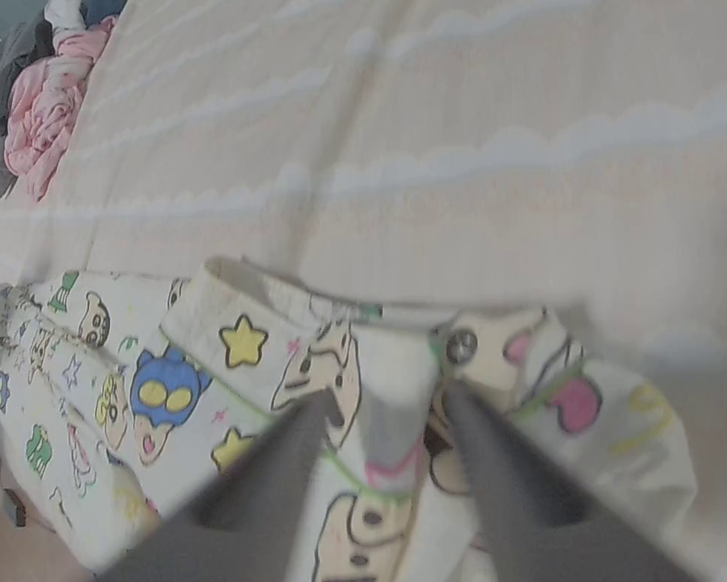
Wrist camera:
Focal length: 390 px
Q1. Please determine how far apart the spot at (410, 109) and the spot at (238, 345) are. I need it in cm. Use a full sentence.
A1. The direct distance between the spot at (410, 109) and the spot at (238, 345) works out to 13.1 cm.

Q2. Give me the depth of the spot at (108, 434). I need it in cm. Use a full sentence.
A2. In camera coordinates, the spot at (108, 434) has a depth of 19.3 cm.

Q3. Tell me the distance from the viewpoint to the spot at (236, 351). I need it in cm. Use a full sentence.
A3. The spot at (236, 351) lies at roughly 16.8 cm from the camera.

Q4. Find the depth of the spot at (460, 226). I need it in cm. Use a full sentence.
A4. The distance from the camera to the spot at (460, 226) comes out to 14.4 cm.

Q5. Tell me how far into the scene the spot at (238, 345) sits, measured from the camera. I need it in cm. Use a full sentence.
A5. Judging by eye, the spot at (238, 345) is 16.8 cm from the camera.

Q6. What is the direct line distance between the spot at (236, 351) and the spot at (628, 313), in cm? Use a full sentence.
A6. The estimated distance from the spot at (628, 313) to the spot at (236, 351) is 15.0 cm.

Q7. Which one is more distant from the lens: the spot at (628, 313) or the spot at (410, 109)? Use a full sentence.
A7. Comparing the spot at (410, 109) and the spot at (628, 313), the more distant object is the spot at (410, 109).

